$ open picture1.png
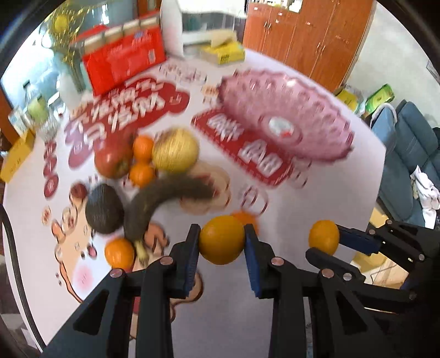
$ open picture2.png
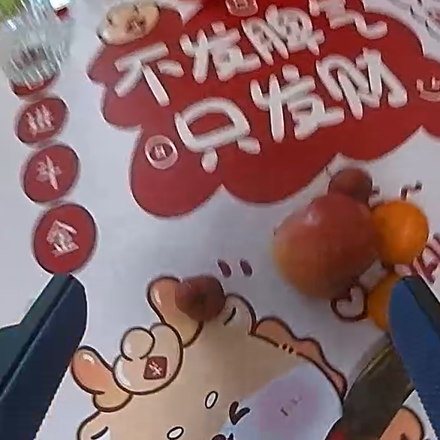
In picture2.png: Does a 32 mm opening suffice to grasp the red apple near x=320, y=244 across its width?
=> No.
